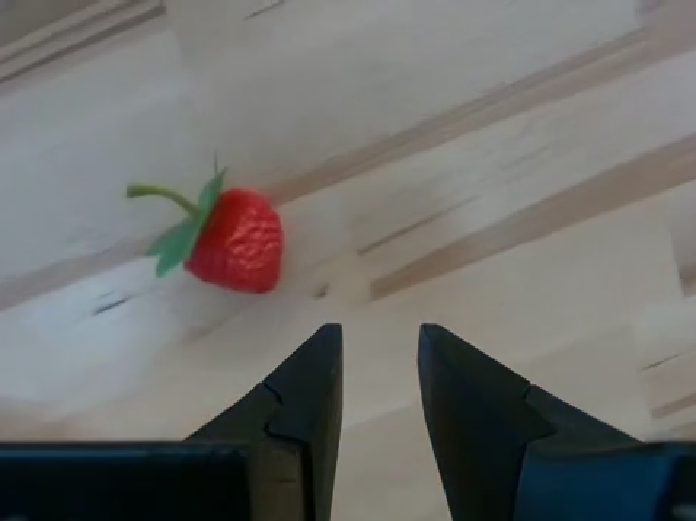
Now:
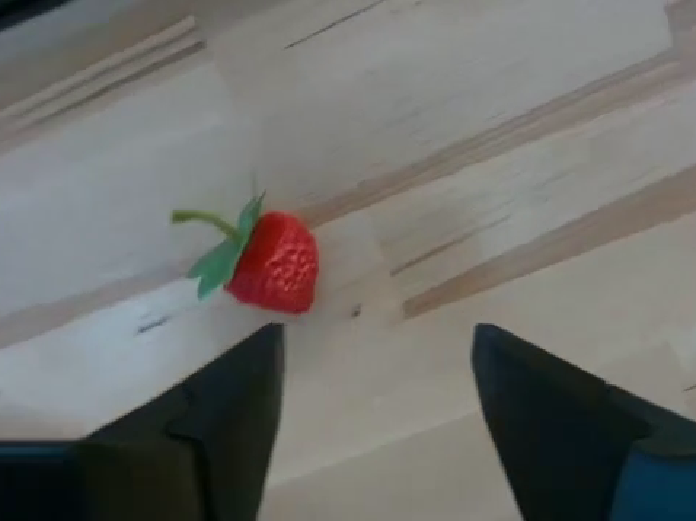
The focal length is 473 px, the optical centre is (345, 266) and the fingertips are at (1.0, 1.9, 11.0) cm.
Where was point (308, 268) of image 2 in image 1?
[272, 247]
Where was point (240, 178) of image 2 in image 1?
[201, 153]
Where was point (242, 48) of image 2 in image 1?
[202, 16]
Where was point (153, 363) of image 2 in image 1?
[114, 344]
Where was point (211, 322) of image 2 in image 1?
[173, 302]
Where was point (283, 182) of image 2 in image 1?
[245, 159]
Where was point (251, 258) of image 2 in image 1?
[211, 236]
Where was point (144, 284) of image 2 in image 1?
[101, 262]
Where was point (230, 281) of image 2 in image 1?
[189, 260]
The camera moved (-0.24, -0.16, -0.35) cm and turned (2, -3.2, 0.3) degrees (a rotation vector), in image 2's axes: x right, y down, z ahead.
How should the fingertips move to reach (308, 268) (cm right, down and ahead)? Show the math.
In image 1: (272, 247)
Lens distortion: small
Corrected for the turn = (272, 247) rotated by (-2, 3.2, -0.3) degrees = (299, 264)
Parallax in x = 299 - 308 = -9 px, too small to triangulate
Depth by eye ~ 15.0 cm
Right of the camera = (x - centre x) * depth / focal length = (308 - 345) * 15.0 / 473 = -1.2 cm
Down from the camera = (y - centre y) * depth / focal length = (268 - 266) * 15.0 / 473 = 0.1 cm
From the fingertips = (right, down, depth) - fingertips = (-1.2, 0.1, 15.0) - (1.0, 1.9, 11.0) = (-2.2, -1.8, 4.0) cm
If I closed now, would that point be between the fingertips? no
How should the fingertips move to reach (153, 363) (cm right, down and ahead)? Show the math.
In image 1: (114, 344)
Lens distortion: small
Corrected for the turn = (114, 344) rotated by (-2, 3.2, -0.3) degrees = (145, 360)
Parallax in x = 145 - 153 = -8 px, too small to triangulate
Depth by eye ~ 17.5 cm
Right of the camera = (x - centre x) * depth / focal length = (153 - 345) * 17.5 / 473 = -7.1 cm
Down from the camera = (y - centre y) * depth / focal length = (363 - 266) * 17.5 / 473 = 3.6 cm
From the fingertips = (right, down, depth) - fingertips = (-7.1, 3.6, 17.5) - (1.0, 1.9, 11.0) = (-8.1, 1.7, 6.5) cm
If I closed now, would that point be between the fingertips? no
